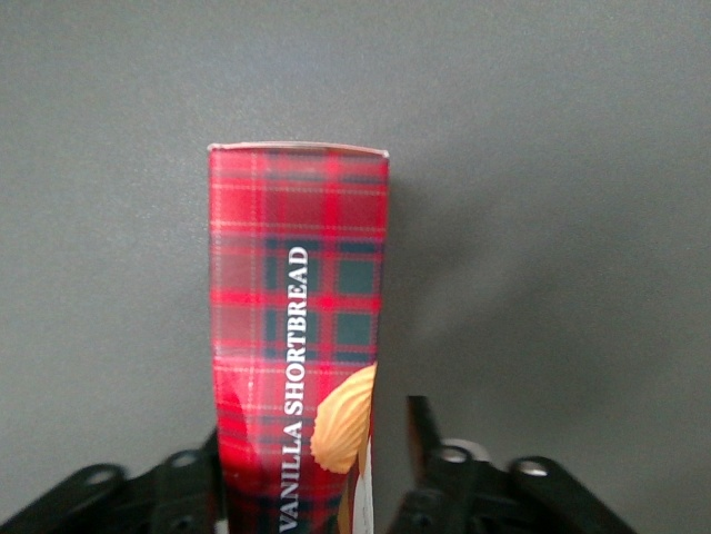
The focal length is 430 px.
1. Estimate the distance that separates pixel (x=30, y=255) and the red cookie box located at (x=298, y=324).
0.171m.
2. Find the distance between the red cookie box located at (x=298, y=324) and the camera.
0.100m.
3. Could you check if pixel (x=86, y=457) is closer to the camera than 0.51m? (yes/no)
Yes.
4. Depth estimate for pixel (x=460, y=149), please.
0.190m.
5. Between pixel (x=460, y=149) and pixel (x=544, y=379), how far is it?
0.116m.
